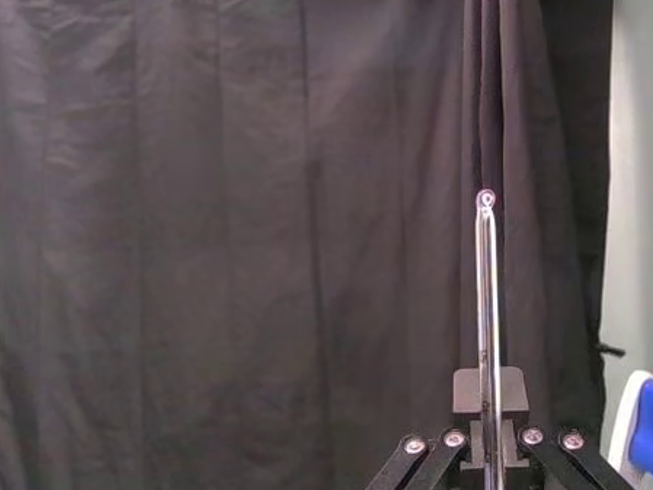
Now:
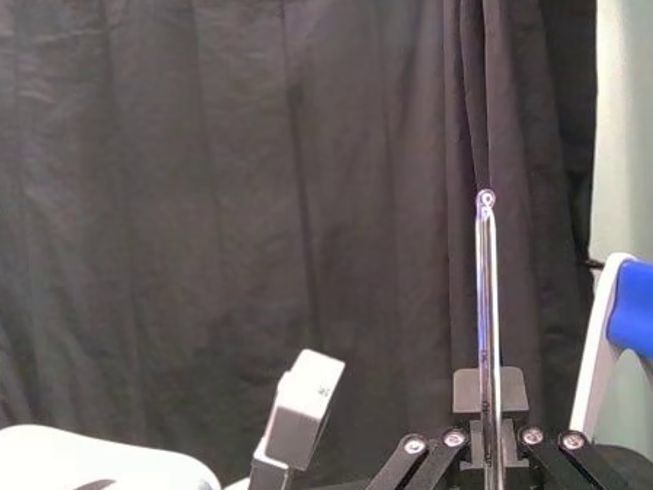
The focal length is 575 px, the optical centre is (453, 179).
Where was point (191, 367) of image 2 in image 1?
[194, 441]
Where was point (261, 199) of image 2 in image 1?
[275, 272]
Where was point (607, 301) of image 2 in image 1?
[629, 421]
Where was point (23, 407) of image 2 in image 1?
[20, 478]
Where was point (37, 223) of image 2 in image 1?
[51, 288]
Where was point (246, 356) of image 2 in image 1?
[251, 432]
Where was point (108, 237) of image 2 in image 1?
[121, 305]
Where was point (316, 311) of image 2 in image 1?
[324, 388]
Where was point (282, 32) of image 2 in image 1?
[305, 109]
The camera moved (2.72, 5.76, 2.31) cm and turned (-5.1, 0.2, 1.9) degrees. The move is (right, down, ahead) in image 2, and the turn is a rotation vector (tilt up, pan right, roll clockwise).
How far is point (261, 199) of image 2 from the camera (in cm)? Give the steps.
Match in image 1: (275, 272)
Lens distortion: small
Corrected for the turn = (275, 272) rotated by (5.1, -0.2, -1.9) degrees = (277, 226)
Disparity in y = 226 - 199 = 27 px
Pixels from centre = 226 - 179 = 47 px
Depth = (focal length · move down - pixels from centre · move ahead) / disparity = (575 · 5.76 - 47 · 2.31) / 27 = (3312 - 108.57) / 27 = 3203.43 / 27 = 118.6 cm
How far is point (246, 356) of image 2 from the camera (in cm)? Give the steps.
Match in image 1: (251, 432)
Lens distortion: small
Corrected for the turn = (251, 432) rotated by (5.1, -0.2, -1.9) degrees = (263, 380)
Disparity in y = 380 - 356 = 24 px
Pixels from centre = 380 - 179 = 201 px
Depth = (focal length · move down - pixels from centre · move ahead) / disparity = (575 · 5.76 - 201 · 2.31) / 24 = (3312 - 464.31) / 24 = 2847.69 / 24 = 118.7 cm
